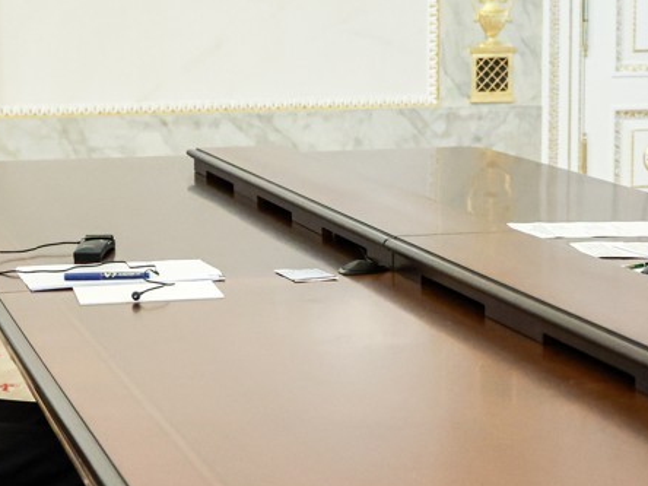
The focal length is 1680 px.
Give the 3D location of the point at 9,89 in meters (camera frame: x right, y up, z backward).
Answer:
(-1.21, 0.59, -6.58)

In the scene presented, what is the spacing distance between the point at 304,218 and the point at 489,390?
149cm

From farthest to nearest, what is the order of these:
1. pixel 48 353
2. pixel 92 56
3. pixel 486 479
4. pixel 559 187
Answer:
pixel 92 56 > pixel 559 187 > pixel 48 353 > pixel 486 479

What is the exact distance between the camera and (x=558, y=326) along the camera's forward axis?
229cm

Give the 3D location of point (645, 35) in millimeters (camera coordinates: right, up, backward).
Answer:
(1366, 879, -7140)

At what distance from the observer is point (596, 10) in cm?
711

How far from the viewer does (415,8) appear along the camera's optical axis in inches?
275

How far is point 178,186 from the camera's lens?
4.29 m

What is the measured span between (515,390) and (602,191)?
1895 mm

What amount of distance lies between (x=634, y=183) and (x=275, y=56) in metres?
1.66

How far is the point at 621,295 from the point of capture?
8.04ft

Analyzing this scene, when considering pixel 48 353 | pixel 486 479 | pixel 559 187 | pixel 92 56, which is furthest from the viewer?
pixel 92 56

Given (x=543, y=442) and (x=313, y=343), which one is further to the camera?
(x=313, y=343)

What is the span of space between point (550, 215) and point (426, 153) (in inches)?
51.0

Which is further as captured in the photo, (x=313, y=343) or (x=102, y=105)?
(x=102, y=105)

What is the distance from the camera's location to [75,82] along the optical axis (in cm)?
664

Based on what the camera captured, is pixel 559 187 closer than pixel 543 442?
No

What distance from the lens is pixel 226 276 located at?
2901 mm

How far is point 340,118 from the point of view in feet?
22.8

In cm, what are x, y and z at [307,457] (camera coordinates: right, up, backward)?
(-2, -22, -176)

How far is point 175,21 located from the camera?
22.1ft

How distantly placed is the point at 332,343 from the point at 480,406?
0.41 m

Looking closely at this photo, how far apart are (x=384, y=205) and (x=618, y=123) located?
152 inches
